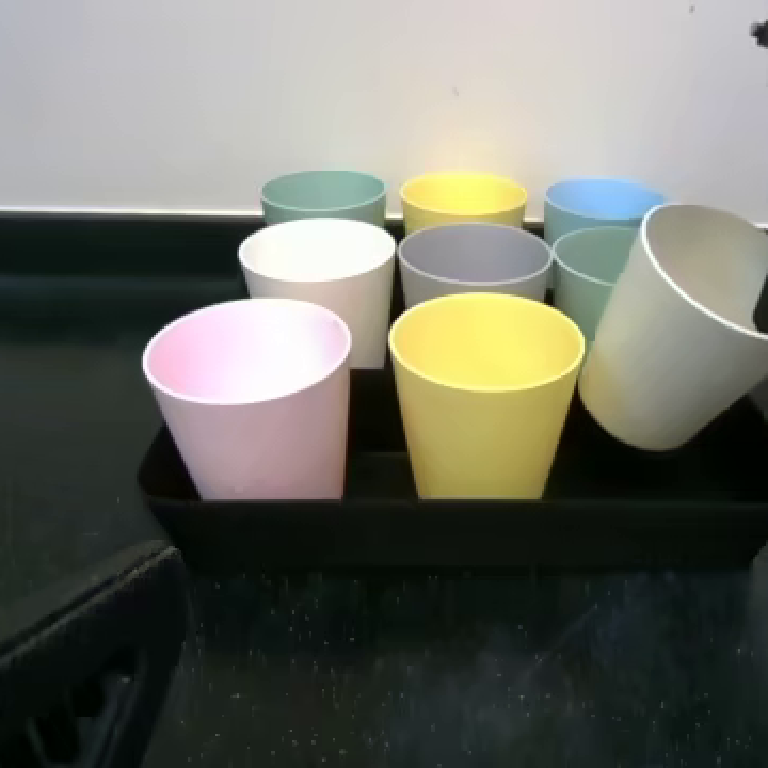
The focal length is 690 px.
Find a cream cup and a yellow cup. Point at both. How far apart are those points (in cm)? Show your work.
Cream cup: at (683, 340), depth ≈ 23.7 cm
Yellow cup: at (487, 395), depth ≈ 24.5 cm
Gap across the image ≈ 7.0 cm
Depth gap = 24.5 - 23.7 = 0.8 cm
Distance = √(gap across the image² + depth gap²) = √(7.0² + 0.8²) = 7.0 cm
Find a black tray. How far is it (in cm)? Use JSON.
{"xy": [449, 525], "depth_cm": 27.3}
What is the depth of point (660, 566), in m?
0.292
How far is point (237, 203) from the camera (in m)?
0.499
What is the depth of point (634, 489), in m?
0.333
